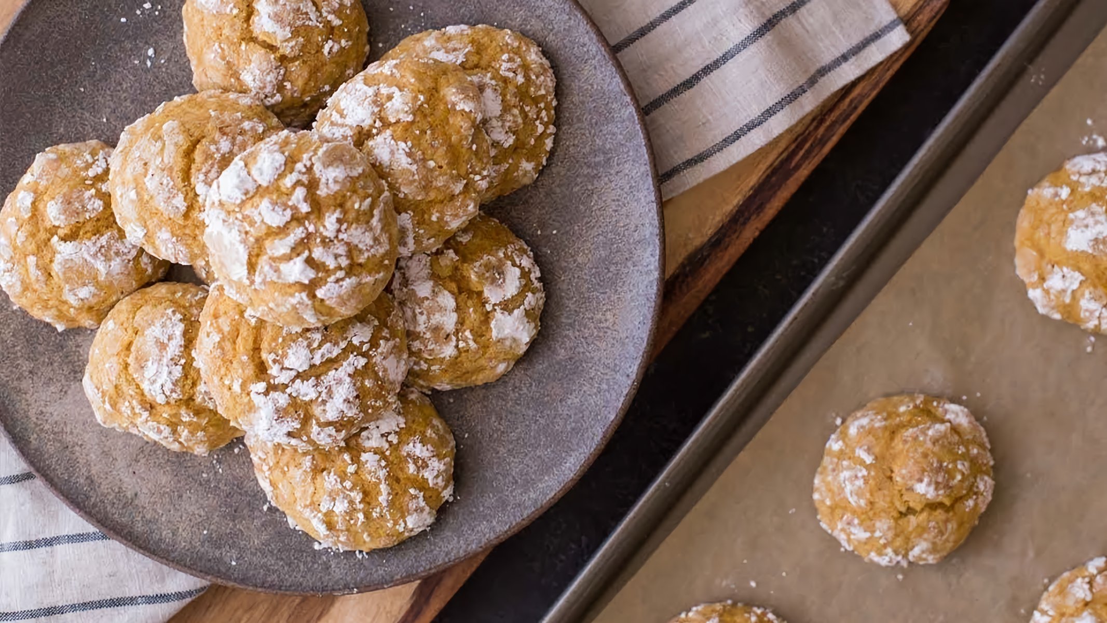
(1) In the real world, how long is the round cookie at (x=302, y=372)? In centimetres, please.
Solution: Physically, the round cookie at (x=302, y=372) is about 6.0 cm in length.
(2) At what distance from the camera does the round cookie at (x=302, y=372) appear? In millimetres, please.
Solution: Looking through the camera, the round cookie at (x=302, y=372) is about 419 mm away.
